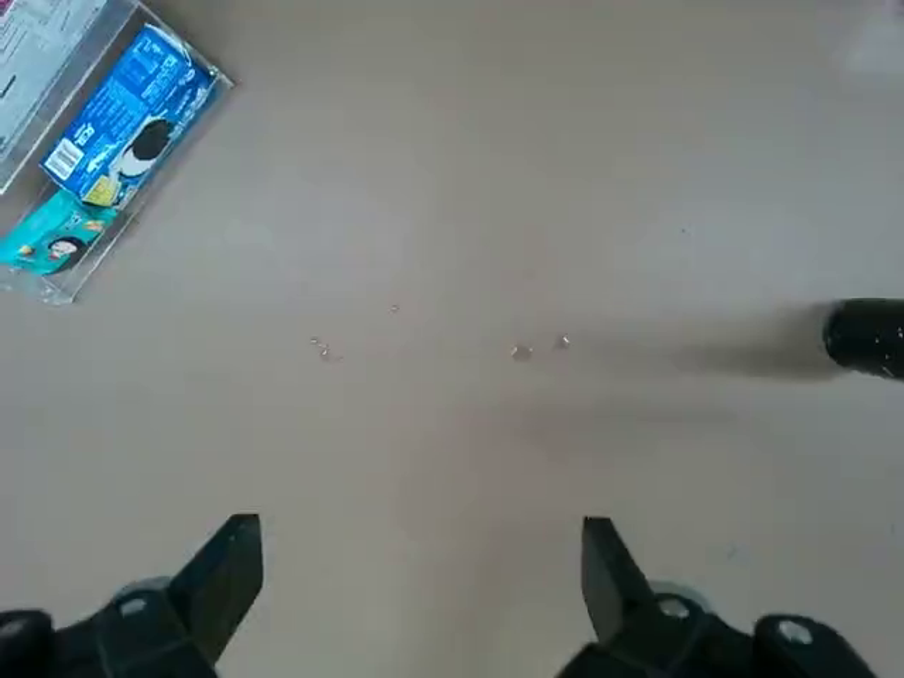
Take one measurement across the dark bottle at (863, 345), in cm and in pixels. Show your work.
True size ≈ 8.1 cm
Opposite edges: (863, 300), (863, 372)
Apparent size = 372 - 300 = 72 px
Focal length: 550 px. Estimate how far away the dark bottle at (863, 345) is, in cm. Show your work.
Depth = focal length · true size / apparent size = 550 · 8.1 / 72 = 61.9 cm
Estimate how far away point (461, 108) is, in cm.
60.3
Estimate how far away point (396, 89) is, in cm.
59.9
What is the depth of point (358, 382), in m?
0.637
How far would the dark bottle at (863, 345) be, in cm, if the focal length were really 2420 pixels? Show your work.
Depth = focal length · true size / apparent size = 2420 · 8.1 / 72 = 272.2 cm
